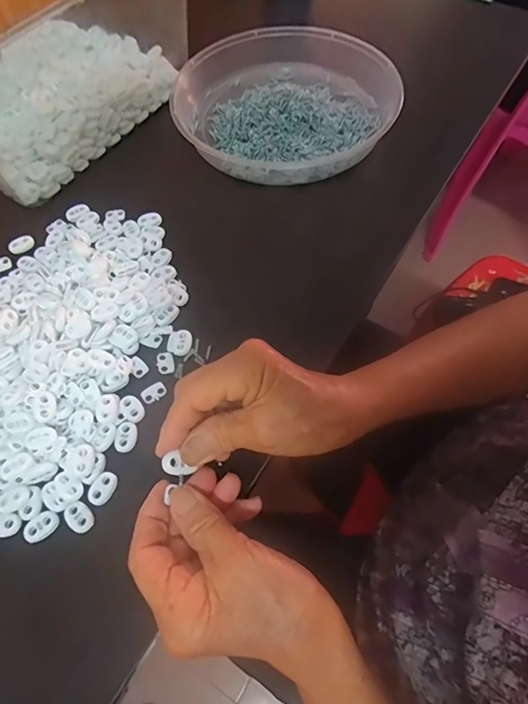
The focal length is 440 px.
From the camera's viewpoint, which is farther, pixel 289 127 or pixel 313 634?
pixel 289 127

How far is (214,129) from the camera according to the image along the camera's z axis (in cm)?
48.0

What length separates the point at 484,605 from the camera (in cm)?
25.0

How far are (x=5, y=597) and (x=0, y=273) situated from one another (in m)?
0.269

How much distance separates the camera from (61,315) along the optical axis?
348 millimetres

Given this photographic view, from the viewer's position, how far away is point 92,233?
1.346ft

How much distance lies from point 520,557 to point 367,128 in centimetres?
42.3

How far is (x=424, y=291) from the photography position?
52.40 inches

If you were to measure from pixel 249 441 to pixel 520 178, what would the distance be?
169.9cm

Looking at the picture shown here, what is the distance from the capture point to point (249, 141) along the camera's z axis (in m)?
0.456

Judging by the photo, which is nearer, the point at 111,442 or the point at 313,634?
the point at 313,634

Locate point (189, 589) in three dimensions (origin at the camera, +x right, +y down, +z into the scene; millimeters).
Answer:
(-35, 114, 209)

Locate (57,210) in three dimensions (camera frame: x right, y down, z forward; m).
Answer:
(-0.206, -0.141, 0.436)

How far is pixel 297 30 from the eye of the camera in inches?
20.03

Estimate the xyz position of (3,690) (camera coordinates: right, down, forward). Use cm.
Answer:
(-16.9, 22.0, 28.4)

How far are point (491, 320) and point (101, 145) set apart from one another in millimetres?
413

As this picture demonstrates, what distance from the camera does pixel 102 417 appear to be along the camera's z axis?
32.1 centimetres

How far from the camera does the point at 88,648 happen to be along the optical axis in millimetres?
338

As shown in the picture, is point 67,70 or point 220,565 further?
point 67,70

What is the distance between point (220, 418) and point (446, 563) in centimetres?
18.1

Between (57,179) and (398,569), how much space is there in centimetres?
47.0

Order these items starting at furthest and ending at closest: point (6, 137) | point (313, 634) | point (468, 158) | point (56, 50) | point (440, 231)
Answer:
point (440, 231), point (468, 158), point (56, 50), point (6, 137), point (313, 634)

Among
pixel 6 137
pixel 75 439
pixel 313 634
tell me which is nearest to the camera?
pixel 313 634
